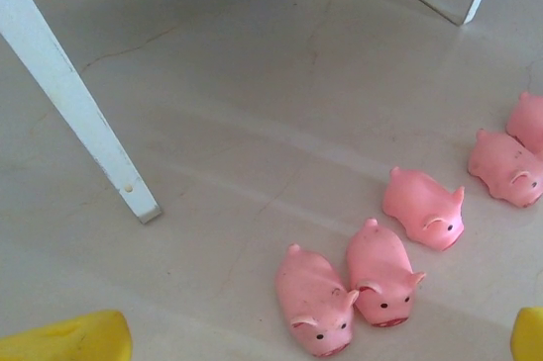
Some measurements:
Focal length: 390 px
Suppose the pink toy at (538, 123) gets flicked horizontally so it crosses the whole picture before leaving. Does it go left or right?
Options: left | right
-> left
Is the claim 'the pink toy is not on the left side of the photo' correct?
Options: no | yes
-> yes
